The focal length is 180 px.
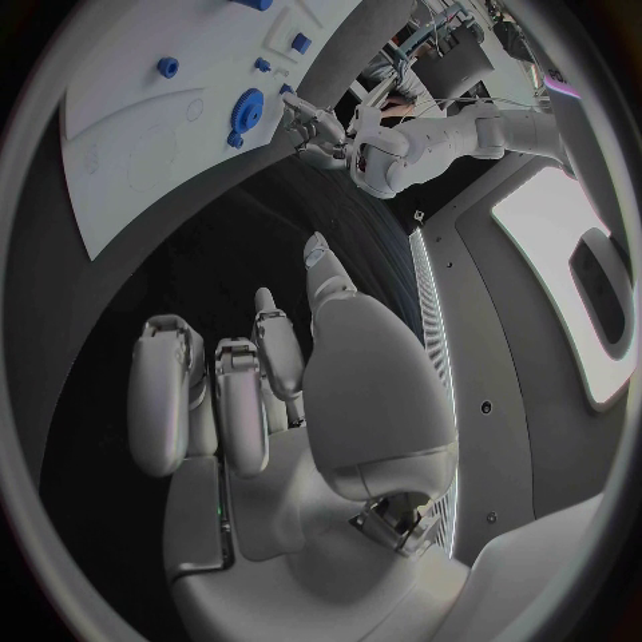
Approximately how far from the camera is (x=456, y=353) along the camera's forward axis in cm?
129.4

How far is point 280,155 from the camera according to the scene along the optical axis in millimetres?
458

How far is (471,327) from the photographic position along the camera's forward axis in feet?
4.161

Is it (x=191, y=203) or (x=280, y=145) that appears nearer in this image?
(x=191, y=203)

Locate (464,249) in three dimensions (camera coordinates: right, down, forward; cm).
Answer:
(178.7, -68.2, 166.2)

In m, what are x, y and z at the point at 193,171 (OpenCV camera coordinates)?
(-0.172, -0.168, 0.186)

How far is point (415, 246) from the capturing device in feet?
8.362

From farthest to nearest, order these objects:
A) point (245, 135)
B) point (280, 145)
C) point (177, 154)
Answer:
point (280, 145) → point (245, 135) → point (177, 154)

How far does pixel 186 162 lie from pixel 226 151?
89 millimetres

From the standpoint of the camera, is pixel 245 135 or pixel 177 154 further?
pixel 245 135

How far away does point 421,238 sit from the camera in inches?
99.28

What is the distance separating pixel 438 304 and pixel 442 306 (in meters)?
0.061

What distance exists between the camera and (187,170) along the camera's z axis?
174 mm

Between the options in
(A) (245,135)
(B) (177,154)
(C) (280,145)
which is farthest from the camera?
(C) (280,145)

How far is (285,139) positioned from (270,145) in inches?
3.20

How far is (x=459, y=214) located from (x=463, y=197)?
1.186ft

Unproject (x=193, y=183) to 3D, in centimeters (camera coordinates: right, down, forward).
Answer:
(-18.8, -16.8, 20.8)

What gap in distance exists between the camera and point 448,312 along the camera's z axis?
155.1 cm

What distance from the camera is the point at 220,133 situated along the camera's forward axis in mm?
179

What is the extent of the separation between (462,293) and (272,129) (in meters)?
2.002

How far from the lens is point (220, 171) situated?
0.255m

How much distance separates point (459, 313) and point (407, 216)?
1.918 meters
